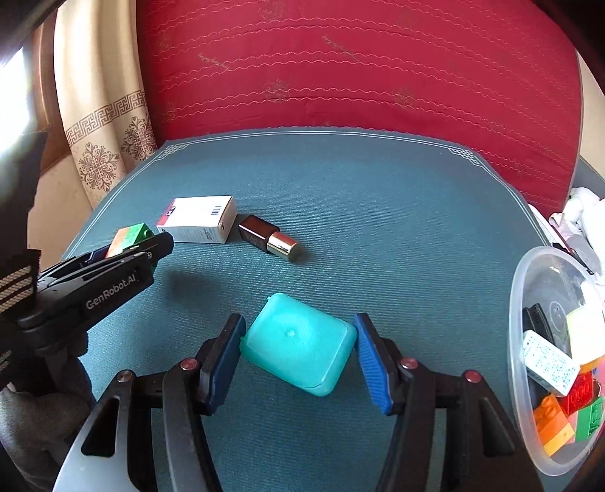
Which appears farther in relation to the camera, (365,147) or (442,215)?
(365,147)

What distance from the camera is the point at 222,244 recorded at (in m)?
0.21

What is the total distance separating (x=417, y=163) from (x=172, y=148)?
20.24 inches

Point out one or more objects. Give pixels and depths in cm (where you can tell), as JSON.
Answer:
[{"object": "gold cap", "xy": [273, 239], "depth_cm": 18.8}, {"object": "red cushion", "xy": [359, 76], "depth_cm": 40.5}, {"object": "white carton", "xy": [199, 220], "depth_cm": 20.0}, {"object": "teal rounded-square case", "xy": [299, 343], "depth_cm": 9.8}, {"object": "clear plastic tub", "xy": [529, 303]}]

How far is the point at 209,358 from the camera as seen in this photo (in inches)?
3.00

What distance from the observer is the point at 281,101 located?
18.36 inches

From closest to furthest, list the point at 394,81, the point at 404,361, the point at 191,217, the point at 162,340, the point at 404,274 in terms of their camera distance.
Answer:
the point at 404,361 < the point at 162,340 < the point at 404,274 < the point at 191,217 < the point at 394,81

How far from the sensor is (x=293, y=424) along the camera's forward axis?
109 millimetres

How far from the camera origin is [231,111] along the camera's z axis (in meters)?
0.48

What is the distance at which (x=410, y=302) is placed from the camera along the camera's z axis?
0.16 m

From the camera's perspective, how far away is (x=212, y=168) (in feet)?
1.08

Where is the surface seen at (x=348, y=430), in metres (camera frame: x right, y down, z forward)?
(0.029, 0.098, 0.104)

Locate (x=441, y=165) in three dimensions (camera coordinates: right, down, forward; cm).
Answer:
(24.4, -15.9, 31.9)

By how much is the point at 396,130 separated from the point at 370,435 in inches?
23.76

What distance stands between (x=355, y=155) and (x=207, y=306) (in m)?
0.31

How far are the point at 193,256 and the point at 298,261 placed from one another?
0.10 metres

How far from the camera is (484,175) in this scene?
306 mm
